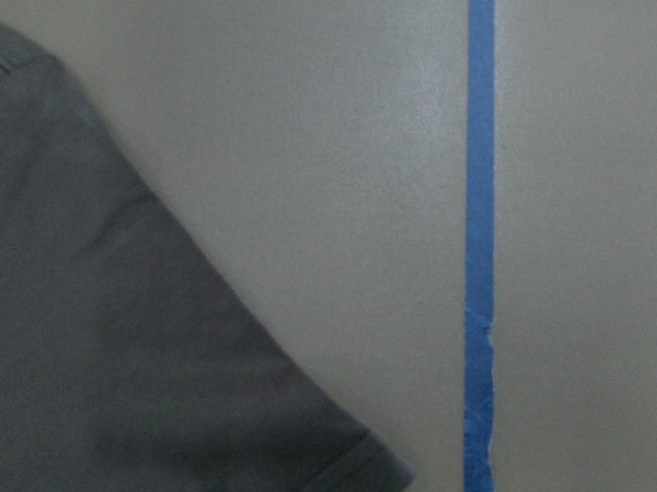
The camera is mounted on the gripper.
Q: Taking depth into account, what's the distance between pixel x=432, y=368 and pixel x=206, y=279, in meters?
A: 0.08 meters
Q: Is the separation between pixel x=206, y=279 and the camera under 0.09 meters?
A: no
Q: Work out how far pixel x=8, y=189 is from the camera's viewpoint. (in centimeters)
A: 18 centimeters
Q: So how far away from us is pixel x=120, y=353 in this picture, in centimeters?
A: 17 centimeters
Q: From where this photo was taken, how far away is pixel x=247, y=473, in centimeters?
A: 16 centimeters
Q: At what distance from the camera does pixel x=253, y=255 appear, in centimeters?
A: 17 centimeters
